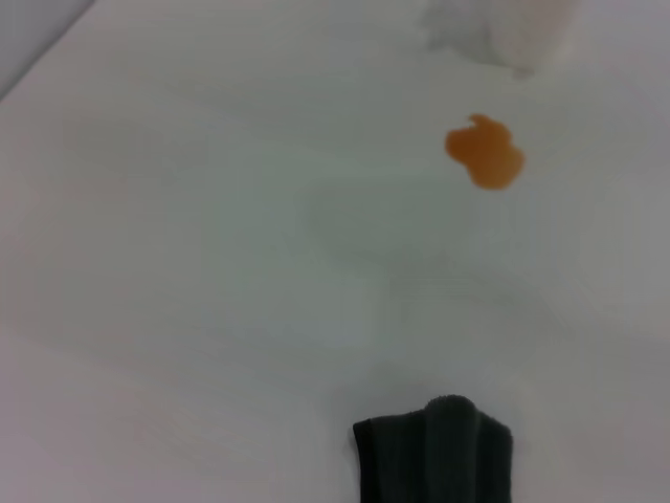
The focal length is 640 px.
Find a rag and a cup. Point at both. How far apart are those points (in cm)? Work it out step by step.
Rag: pixel (434, 456), depth ≈ 29.0 cm
Cup: pixel (503, 26), depth ≈ 43.9 cm
Offset across the image ≈ 25.7 cm
Depth offset = 43.9 - 29.0 = 14.9 cm
Total distance = √(offset across the image² + depth offset²) = √(25.7² + 14.9²) = 29.7 cm
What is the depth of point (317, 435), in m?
0.312
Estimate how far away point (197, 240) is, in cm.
38.0
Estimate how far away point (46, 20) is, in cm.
48.2
